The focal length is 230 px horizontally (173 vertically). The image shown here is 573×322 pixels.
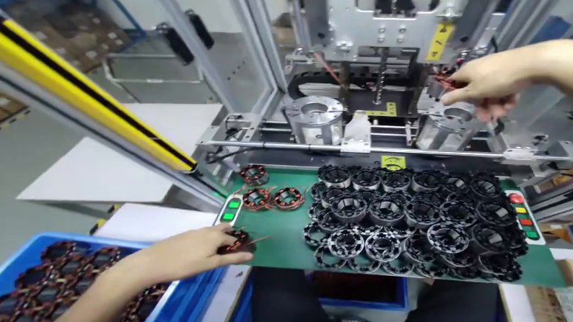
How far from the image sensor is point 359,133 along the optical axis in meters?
0.43

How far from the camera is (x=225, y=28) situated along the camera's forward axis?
1089 millimetres

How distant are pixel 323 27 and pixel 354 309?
1381mm

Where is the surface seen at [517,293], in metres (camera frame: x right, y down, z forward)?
(0.592, 0.463, 0.445)

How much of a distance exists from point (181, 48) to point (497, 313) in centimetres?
119.0

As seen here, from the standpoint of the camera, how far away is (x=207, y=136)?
0.54 meters

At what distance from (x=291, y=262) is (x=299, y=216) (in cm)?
11.8

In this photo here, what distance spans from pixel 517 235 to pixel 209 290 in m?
0.68

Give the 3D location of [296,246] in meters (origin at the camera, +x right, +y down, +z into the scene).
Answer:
(0.023, 0.232, 0.468)

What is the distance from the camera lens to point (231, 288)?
2.116 ft

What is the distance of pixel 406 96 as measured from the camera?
83.2 centimetres

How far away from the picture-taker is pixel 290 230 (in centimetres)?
49.2

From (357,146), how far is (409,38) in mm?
363

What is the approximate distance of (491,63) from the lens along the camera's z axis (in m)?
0.21

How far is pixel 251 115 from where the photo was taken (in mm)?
723

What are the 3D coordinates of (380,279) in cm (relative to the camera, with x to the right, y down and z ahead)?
(46.2, 79.7, 103.6)

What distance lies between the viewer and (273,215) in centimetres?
52.5
